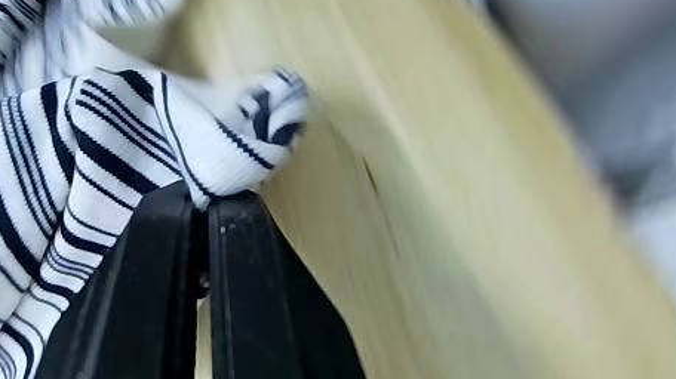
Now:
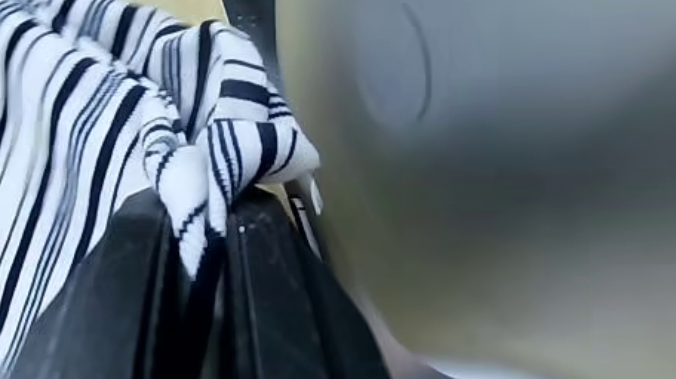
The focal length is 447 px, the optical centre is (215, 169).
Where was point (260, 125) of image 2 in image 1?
moved
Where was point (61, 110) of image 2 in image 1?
moved
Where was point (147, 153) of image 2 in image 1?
moved
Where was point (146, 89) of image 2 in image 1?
moved
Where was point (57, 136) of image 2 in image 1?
moved
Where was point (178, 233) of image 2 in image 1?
moved
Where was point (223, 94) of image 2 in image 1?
moved
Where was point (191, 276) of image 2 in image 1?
moved
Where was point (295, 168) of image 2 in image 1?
moved
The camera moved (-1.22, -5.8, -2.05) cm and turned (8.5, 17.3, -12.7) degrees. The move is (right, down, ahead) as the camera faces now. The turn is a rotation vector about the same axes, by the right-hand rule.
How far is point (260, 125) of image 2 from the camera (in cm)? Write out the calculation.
Same point in image 1: it moved, so can't triangulate
Depth by eye ≈ 8.0 cm
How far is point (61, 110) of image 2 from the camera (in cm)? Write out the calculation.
Same point in image 1: it moved, so can't triangulate
Depth by eye ≈ 12.6 cm
